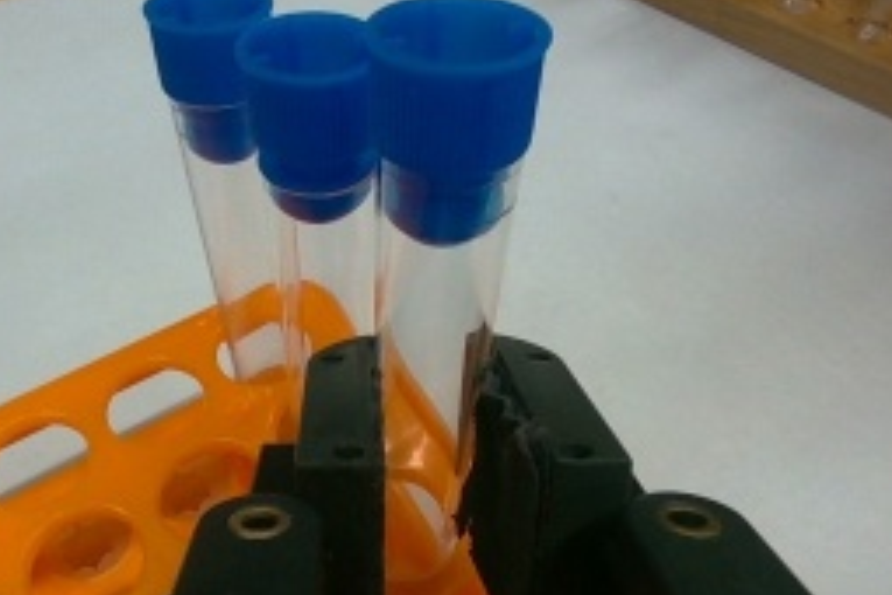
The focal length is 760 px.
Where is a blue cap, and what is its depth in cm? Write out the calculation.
Pixel: (302, 54)
Edges: (295, 14), (328, 217)
Size in the image = sqrt((328 - 295)^2 + (217 - 14)^2) = 206 px
Actual size: about 2.0 cm
Depth = focal length * actual size / size in the image = 760 * 2.0 / 206 = 7.4 cm
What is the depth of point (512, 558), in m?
0.08
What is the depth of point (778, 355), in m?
0.20
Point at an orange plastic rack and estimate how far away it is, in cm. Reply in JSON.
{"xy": [54, 544], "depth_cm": 12.2}
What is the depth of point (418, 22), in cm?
6.1
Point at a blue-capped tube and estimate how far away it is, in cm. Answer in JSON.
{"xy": [204, 12], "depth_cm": 9.7}
